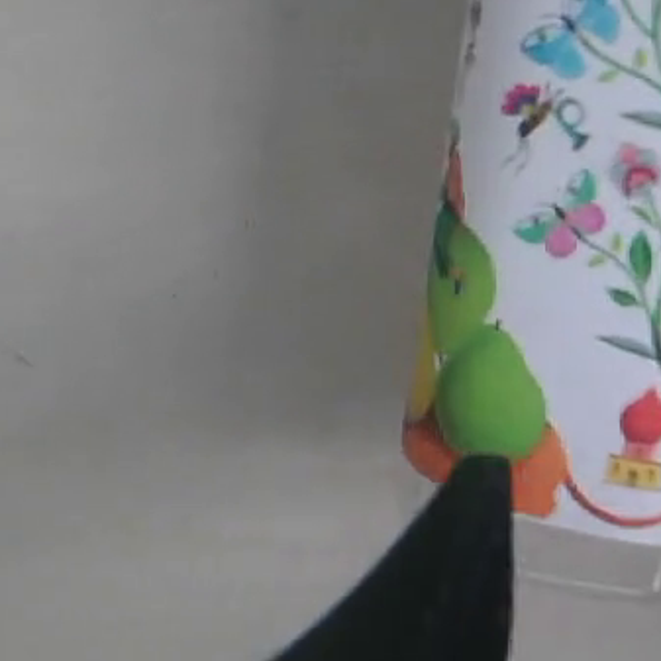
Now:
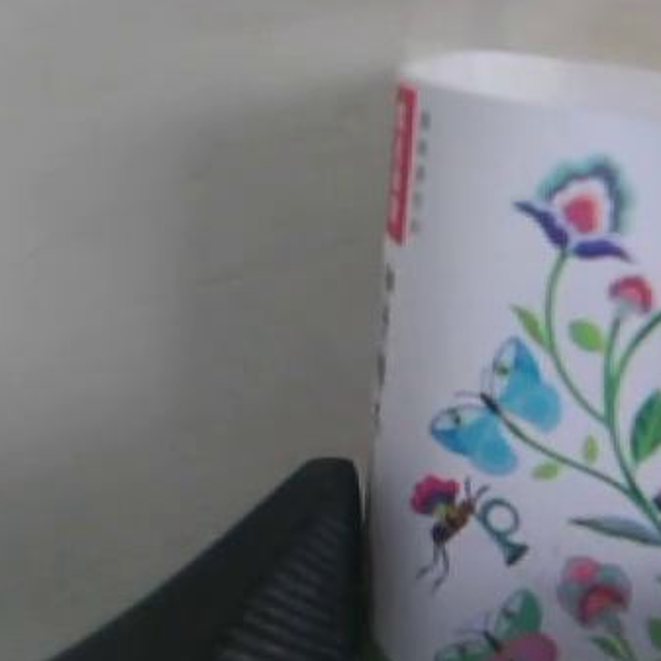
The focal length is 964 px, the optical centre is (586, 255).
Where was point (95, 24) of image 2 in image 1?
out of view
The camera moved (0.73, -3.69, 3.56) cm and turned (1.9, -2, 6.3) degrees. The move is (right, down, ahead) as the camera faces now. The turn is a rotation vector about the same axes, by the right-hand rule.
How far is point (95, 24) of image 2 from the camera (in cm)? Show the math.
In image 1: out of view, so can't triangulate
Depth ≈ 17.6 cm
